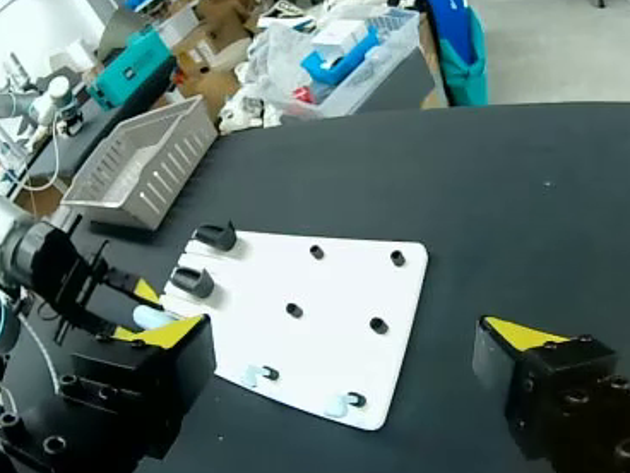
Question: If I'm looking through this camera, how far away is the case seen at column 144, row 314? I need it in cm. Answer in a sentence.
Answer: The camera sees the case seen at column 144, row 314 at a depth of 33.7 centimetres.

Question: How far does the camera sit from pixel column 50, row 175? I need it in cm. Answer in a sentence.
Answer: The distance between the lens and pixel column 50, row 175 is 135.3 centimetres.

Question: please estimate depth for the board seen at column 305, row 307
I need it in cm. Answer in a sentence.
Answer: From the viewpoint of this photo, the board seen at column 305, row 307 is 31.7 centimetres away.

Question: I'd like the distance from the camera to pixel column 235, row 26. I need it in cm. Answer in a sentence.
Answer: The distance from the camera to pixel column 235, row 26 is 259.5 centimetres.

